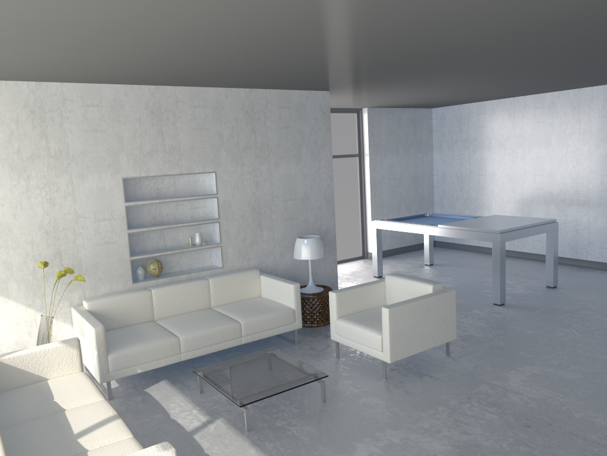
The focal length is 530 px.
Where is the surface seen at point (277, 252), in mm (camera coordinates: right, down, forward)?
(-284, 265, 5792)

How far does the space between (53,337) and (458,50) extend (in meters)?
4.07

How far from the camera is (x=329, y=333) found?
5.29 metres

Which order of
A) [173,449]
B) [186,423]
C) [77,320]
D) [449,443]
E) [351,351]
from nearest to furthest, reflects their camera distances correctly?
[173,449]
[449,443]
[186,423]
[77,320]
[351,351]

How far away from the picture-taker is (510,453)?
307 centimetres

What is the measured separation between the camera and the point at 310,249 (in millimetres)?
5456

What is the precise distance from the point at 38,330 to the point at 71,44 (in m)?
2.55

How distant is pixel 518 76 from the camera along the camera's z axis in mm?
5601

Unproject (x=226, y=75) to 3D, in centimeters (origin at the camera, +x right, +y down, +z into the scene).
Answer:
(-66, -131, 453)

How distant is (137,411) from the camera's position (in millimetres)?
3841

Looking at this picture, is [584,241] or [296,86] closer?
[296,86]

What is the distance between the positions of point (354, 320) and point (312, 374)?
0.75 metres

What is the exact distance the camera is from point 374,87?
5.91m

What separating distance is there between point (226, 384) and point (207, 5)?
254 cm

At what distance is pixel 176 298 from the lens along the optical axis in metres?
4.91

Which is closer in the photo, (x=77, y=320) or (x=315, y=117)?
(x=77, y=320)

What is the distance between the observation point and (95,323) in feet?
13.3

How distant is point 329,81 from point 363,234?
4.10 meters

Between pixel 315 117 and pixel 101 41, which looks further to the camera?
pixel 315 117

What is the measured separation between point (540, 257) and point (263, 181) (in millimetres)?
4788

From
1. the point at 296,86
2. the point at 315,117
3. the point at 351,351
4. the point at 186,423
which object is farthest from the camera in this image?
the point at 315,117

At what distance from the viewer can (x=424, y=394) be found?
3.87m

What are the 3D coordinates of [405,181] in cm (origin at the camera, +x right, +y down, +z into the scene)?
(178, -81, 914)
